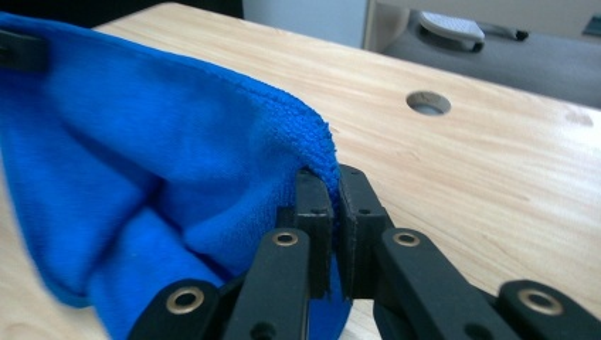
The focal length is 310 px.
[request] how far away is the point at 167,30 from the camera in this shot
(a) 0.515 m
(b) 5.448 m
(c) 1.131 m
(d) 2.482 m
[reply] a
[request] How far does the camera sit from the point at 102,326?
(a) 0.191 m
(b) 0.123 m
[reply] a
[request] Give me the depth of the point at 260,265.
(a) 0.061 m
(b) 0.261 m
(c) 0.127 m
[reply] a
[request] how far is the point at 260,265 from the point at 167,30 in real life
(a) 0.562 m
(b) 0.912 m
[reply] a
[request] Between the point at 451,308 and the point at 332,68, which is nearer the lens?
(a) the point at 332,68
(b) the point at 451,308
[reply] b
